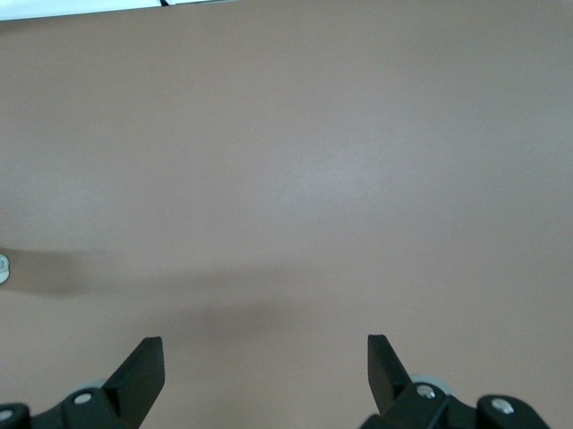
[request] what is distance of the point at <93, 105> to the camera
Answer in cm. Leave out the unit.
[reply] 61.6
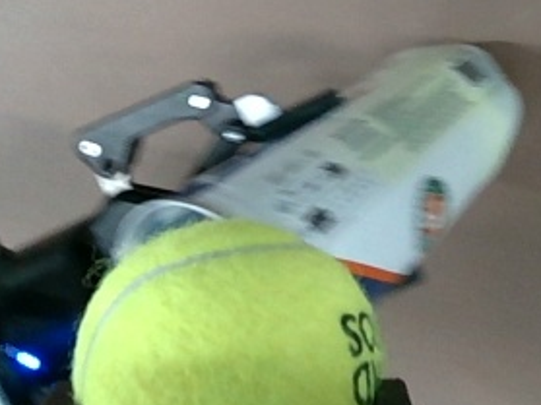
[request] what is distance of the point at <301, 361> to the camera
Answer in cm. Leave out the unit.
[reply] 12.9
